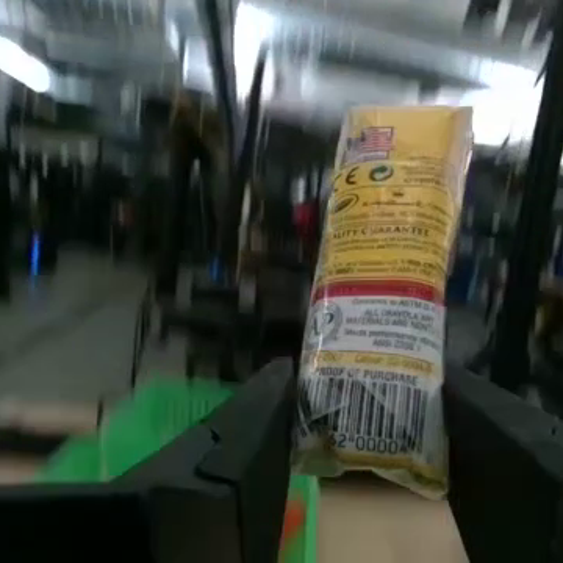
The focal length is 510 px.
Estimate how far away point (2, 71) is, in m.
4.093
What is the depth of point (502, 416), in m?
0.076
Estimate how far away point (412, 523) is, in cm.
65.0
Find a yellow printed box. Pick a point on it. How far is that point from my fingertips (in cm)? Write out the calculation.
Where the fingertips would meet: at (360, 375), depth ≈ 11.0 cm
Yellow printed box: at (383, 266), depth ≈ 10.0 cm
Ahead = object depth - fingertip depth = 10.0 - 11.0 = -1.0 cm
Right of the fingertips ≈ 0.4 cm
Down from the fingertips ≈ -2.3 cm
Total distance = sqrt(ahead^2 + right^2 + down^2) = sqrt((-1.0)^2 + 0.4^2 + (-2.3)^2) = 2.5 cm
